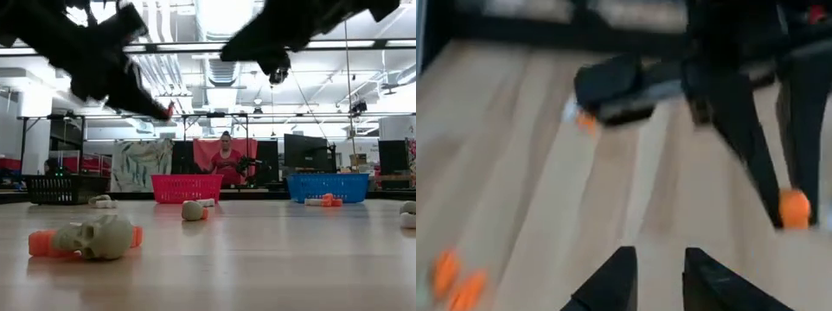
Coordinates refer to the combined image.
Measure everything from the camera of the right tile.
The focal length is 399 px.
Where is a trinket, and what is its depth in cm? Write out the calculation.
Location: (793, 207)
Edges: (794, 189), (794, 228)
Span in pixels = 228 - 189 = 39 px
True span: about 1.8 cm
Depth = focal length * true span / span in pixels = 399 * 1.8 / 39 = 18.4 cm
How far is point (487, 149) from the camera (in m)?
0.402
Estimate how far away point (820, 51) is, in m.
0.178
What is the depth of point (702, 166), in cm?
39.9
